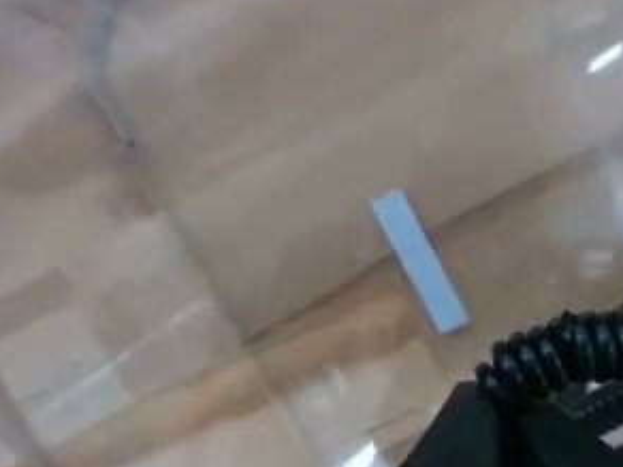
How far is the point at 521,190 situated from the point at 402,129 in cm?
3.6

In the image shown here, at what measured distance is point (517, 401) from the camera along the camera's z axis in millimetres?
94

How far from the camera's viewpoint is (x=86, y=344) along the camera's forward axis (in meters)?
0.208

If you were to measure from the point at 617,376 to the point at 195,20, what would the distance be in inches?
5.87

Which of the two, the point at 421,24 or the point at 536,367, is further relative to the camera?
the point at 421,24

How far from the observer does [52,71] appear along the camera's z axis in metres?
0.206

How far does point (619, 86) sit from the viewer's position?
0.581 feet

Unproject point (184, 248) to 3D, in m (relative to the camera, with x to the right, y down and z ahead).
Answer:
(-0.034, 0.005, 0.201)

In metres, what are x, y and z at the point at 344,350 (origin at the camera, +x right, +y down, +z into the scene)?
(0.010, 0.033, 0.194)

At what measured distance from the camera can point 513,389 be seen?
9.5 centimetres

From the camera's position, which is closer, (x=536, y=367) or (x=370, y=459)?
(x=536, y=367)

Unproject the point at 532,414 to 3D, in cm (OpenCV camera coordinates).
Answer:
(3.0, 2.5, 8.9)

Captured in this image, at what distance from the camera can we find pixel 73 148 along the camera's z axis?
8.11 inches

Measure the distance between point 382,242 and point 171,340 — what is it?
0.216 feet

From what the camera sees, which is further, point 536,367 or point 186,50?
point 186,50

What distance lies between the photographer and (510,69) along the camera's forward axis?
18.2 centimetres

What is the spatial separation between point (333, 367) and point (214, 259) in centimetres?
4.5

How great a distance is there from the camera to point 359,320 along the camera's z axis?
19.3cm

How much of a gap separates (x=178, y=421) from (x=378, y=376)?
0.059 metres

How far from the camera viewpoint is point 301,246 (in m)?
0.195
